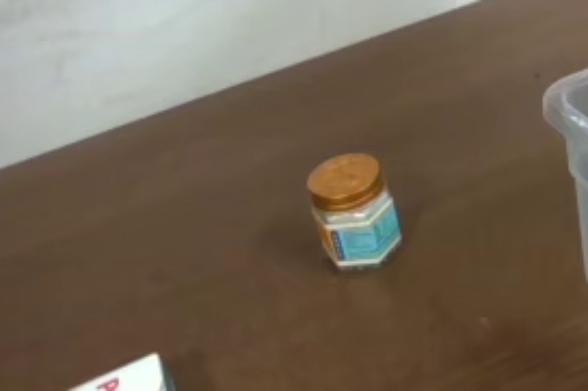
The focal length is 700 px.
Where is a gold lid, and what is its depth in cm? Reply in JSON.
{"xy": [344, 180], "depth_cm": 36.9}
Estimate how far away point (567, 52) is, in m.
0.51
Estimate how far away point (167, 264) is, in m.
0.43
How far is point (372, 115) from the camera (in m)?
0.52
